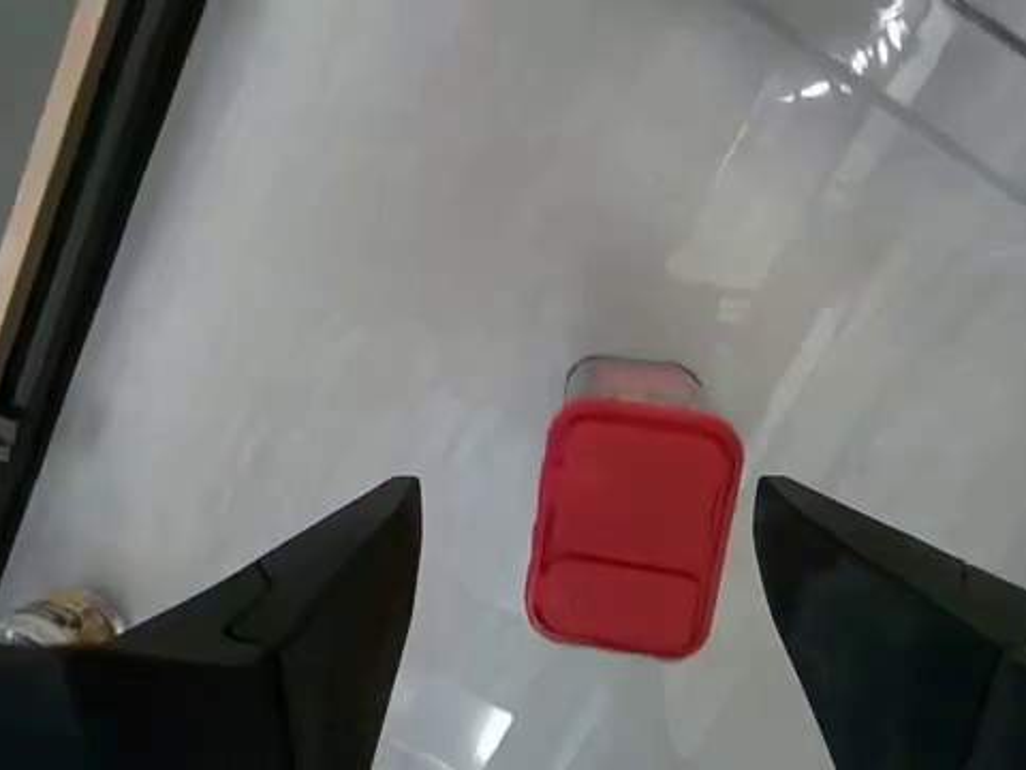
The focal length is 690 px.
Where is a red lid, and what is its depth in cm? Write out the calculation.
Location: (635, 525)
Endpoints: (539, 511), (725, 541)
Apparent size = √((725 − 539)² + (541 − 511)²) = 188 px
Physical size ≈ 4.6 cm
Depth = focal length × physical size ÷ apparent size = 690 × 4.6 ÷ 188 = 16.9 cm
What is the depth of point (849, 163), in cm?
22.2
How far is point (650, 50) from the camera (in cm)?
22.2
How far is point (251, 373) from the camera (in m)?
0.259
